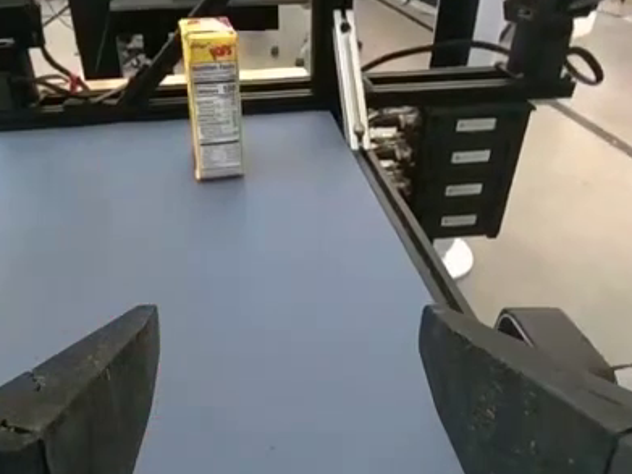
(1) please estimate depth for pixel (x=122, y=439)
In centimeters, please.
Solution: Its depth is about 8.1 cm.
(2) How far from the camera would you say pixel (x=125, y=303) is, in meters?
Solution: 0.314 m.
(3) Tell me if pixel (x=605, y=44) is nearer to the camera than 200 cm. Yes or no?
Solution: No
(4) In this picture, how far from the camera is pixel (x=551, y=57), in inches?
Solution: Close to 24.1 in.
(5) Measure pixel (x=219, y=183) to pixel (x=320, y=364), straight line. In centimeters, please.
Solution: Just about 21.5 cm.
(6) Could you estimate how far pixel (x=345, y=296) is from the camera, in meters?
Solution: Looks like 0.330 m.
